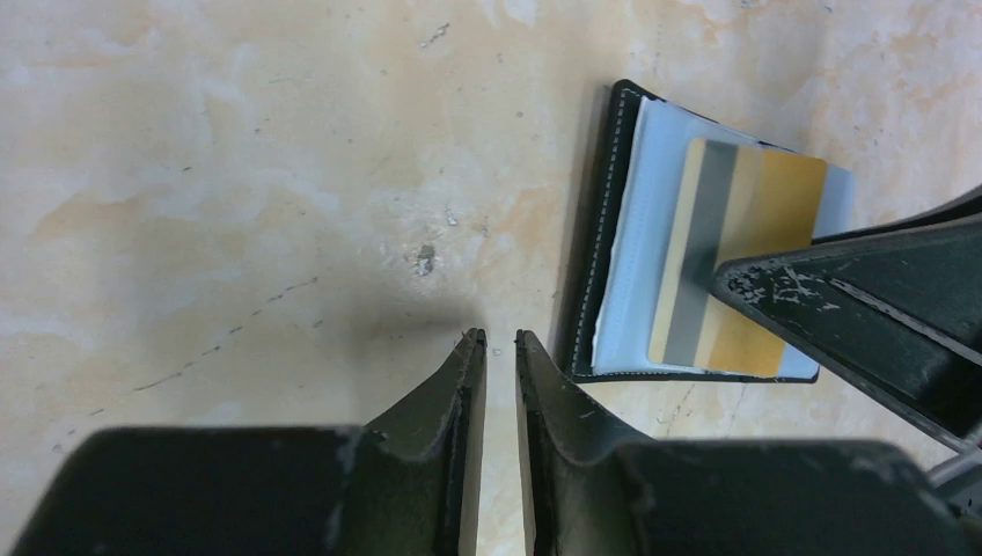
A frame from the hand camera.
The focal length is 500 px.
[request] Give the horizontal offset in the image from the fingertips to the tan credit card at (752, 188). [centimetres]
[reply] Right: 9.4 centimetres.
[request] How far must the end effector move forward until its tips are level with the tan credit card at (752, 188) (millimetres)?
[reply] 64 millimetres.
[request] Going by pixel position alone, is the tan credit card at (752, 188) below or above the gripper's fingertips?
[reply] Above.
